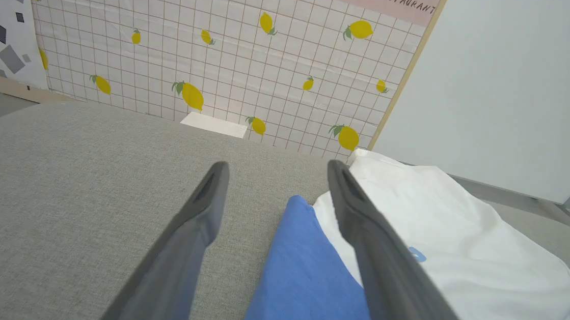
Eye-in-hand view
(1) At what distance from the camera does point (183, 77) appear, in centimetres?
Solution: The camera is 84 cm from point (183, 77).
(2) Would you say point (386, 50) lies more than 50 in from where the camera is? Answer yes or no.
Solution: No
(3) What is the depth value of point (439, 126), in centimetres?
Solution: It's roughly 111 cm from the lens.
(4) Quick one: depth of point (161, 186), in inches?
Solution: The depth is 10 in.
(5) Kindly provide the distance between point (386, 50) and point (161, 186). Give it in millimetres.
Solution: Around 779 mm.
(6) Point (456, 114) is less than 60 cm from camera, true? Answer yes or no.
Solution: No
